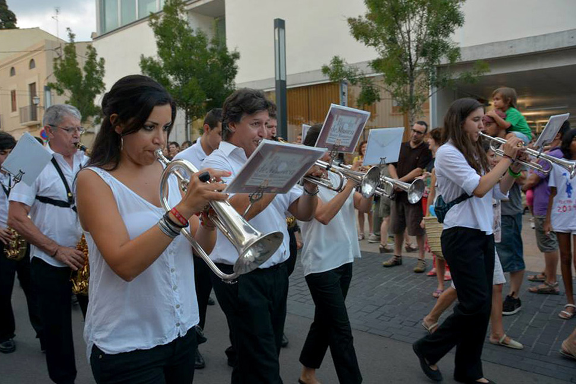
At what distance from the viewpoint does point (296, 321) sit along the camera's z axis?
5.32m

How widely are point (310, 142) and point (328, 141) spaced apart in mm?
333

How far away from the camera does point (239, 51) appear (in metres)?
16.7

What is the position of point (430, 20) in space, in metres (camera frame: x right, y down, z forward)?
(2.58, -3.10, 8.77)

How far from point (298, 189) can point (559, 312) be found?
3638 mm

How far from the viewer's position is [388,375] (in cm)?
398

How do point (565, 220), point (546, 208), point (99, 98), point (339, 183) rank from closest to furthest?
point (339, 183), point (565, 220), point (546, 208), point (99, 98)

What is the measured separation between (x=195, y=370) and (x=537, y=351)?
300 cm

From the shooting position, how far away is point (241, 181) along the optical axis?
1.95 meters

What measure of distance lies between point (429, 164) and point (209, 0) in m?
13.5

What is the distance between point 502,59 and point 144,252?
11646 mm

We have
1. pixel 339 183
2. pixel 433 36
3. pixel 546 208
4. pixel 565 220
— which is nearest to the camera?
pixel 339 183

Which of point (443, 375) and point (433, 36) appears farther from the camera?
point (433, 36)

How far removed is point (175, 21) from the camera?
13367 millimetres

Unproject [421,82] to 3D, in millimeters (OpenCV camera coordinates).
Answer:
(2690, -2201, 9719)

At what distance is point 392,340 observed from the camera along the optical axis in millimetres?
4672

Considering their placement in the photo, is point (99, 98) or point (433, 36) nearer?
point (433, 36)

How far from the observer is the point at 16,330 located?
5504 millimetres

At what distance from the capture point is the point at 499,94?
18.9 feet

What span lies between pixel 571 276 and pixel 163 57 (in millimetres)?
11111

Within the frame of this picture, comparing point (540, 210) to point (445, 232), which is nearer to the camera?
point (445, 232)

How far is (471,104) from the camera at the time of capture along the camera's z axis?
3588 millimetres

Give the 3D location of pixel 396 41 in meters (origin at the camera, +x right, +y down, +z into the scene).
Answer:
(2.03, -2.81, 9.03)
